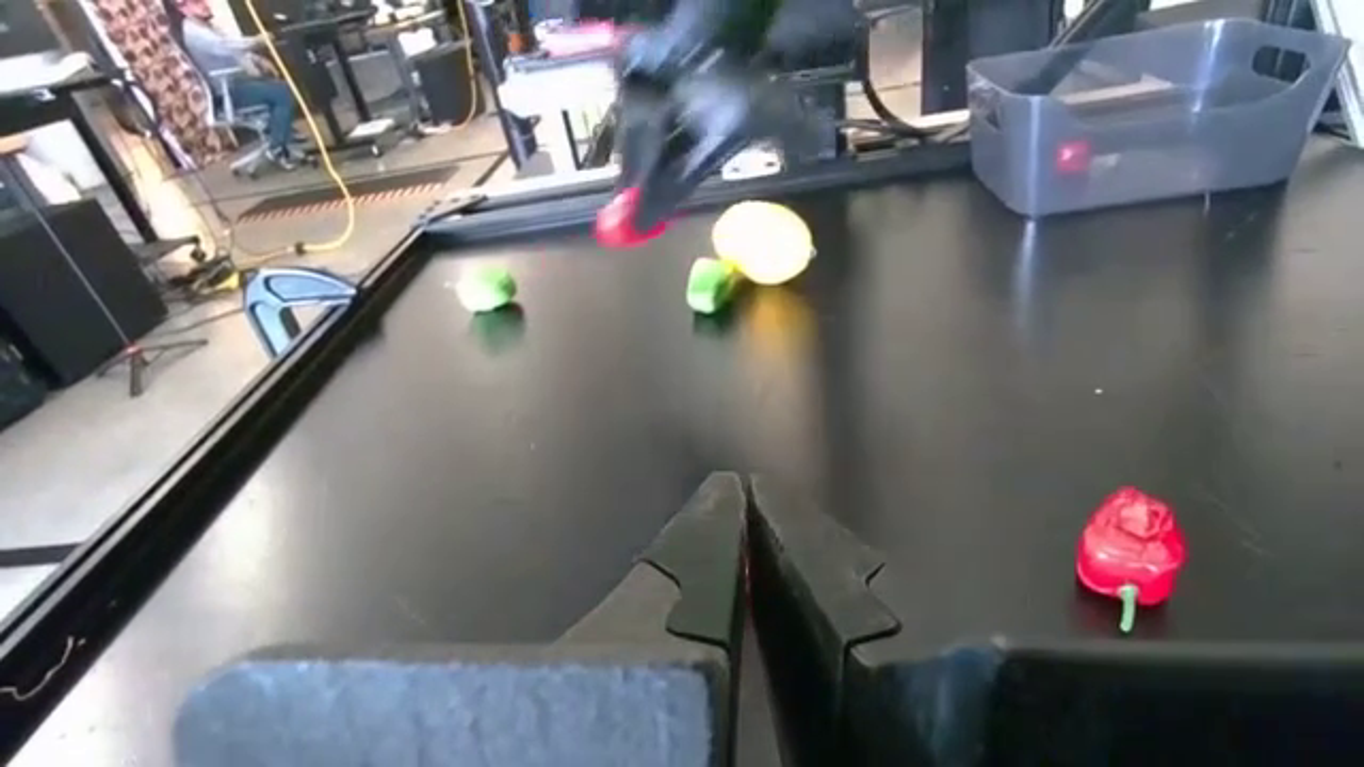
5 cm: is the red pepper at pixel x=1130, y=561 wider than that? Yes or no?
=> No
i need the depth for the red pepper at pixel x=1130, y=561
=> 21.0 cm
